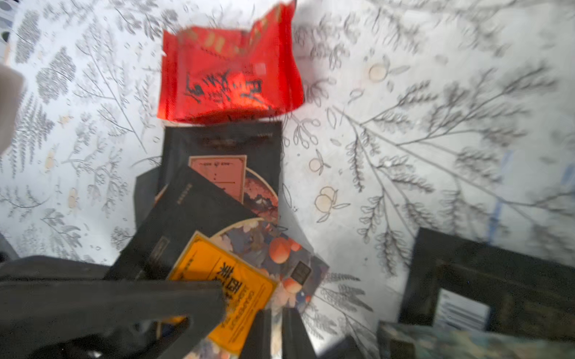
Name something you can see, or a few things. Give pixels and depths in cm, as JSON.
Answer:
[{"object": "orange-label sachet", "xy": [229, 285], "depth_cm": 11.1}]

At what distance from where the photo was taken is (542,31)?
10.9cm

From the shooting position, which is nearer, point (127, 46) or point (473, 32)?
point (473, 32)

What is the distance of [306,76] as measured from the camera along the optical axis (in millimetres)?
146

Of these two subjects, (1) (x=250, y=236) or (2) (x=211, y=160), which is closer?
(1) (x=250, y=236)

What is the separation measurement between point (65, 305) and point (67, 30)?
0.988ft

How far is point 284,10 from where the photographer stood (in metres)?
0.133

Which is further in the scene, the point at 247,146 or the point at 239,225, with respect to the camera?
the point at 247,146

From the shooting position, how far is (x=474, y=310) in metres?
0.103

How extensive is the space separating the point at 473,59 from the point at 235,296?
0.149m

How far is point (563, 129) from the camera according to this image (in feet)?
0.340

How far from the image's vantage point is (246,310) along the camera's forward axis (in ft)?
0.367

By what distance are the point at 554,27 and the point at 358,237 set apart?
11.6cm

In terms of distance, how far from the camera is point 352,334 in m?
0.124

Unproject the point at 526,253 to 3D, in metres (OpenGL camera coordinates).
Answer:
(0.096, -0.028, -0.104)

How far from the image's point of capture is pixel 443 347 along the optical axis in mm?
102

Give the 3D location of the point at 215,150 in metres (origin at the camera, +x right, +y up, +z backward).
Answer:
(-0.045, 0.017, -0.150)

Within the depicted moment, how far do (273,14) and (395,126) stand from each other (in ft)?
0.282
